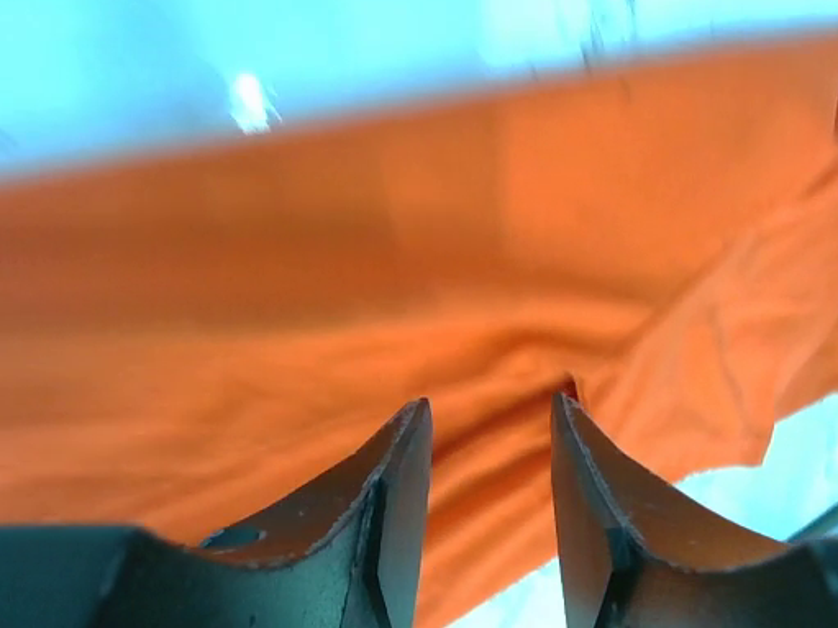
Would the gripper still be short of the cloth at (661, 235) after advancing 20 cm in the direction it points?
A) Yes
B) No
B)

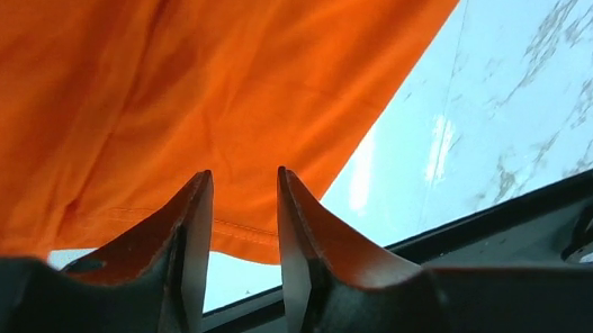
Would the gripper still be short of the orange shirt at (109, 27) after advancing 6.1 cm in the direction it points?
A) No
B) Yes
A)

